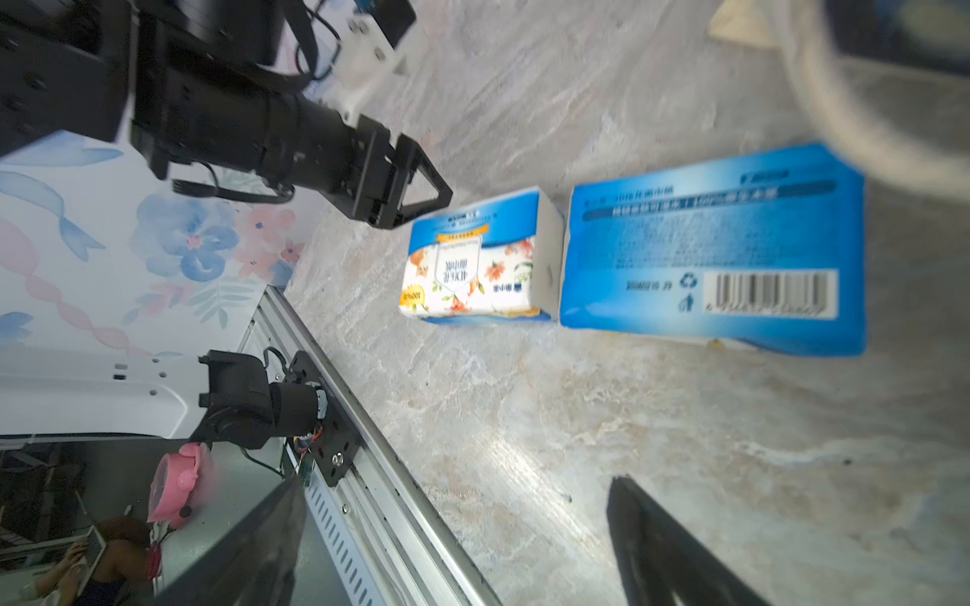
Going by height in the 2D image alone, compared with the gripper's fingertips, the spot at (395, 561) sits lower.
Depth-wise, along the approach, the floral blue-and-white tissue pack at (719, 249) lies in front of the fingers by 4.4 inches.
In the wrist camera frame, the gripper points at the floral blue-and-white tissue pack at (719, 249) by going up.
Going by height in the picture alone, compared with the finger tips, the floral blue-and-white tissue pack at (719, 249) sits higher.
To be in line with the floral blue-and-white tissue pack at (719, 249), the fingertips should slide 5.3 inches right.
